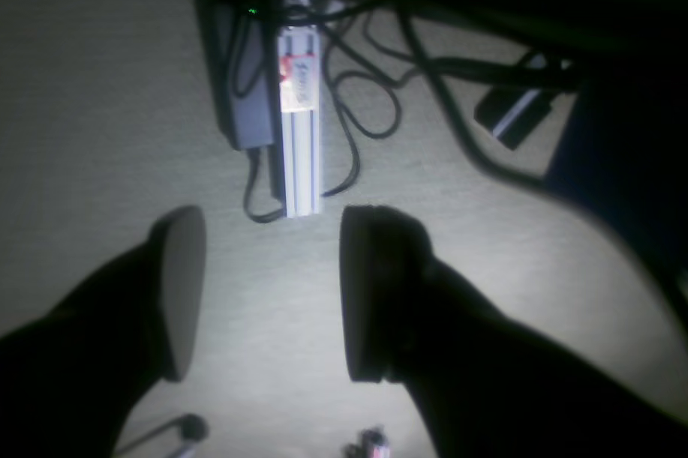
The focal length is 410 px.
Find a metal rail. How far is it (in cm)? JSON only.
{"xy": [297, 130], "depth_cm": 61.3}
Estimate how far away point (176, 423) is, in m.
1.04
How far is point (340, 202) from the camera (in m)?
0.77
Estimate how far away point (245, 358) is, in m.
0.95
